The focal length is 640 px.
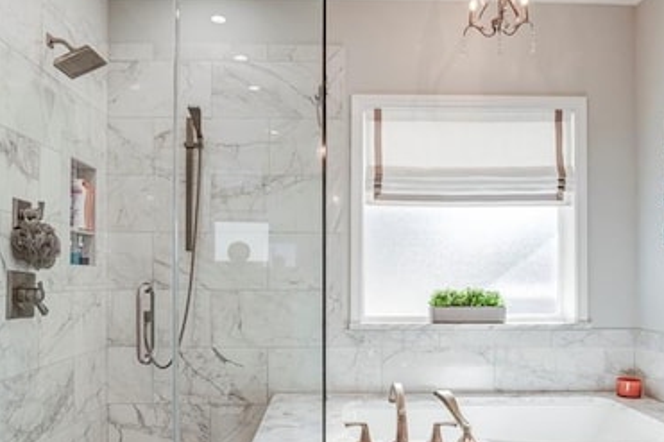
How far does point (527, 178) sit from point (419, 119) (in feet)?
2.01

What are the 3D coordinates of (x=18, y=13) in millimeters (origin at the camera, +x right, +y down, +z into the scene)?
(-1024, -680, 2290)

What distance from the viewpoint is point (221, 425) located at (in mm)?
2296

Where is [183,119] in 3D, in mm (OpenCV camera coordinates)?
(-508, -350, 2326)

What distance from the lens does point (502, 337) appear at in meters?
3.10

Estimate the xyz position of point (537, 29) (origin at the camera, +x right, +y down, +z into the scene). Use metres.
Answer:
(1.03, -0.96, 3.20)

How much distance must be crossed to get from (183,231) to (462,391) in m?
1.62

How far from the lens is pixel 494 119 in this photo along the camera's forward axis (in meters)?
3.20

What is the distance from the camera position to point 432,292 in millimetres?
3192

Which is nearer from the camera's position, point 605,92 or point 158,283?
point 158,283

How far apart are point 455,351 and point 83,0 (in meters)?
2.15

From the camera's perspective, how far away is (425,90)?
3186mm

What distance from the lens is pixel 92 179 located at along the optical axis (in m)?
2.37

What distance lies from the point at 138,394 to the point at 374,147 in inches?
63.4

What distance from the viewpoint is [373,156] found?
3217 mm

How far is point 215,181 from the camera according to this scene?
2280 millimetres

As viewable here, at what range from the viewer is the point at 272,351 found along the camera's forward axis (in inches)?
92.2

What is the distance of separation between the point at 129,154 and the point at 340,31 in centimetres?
137

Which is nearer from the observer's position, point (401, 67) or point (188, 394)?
point (188, 394)

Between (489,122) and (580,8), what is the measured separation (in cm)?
74
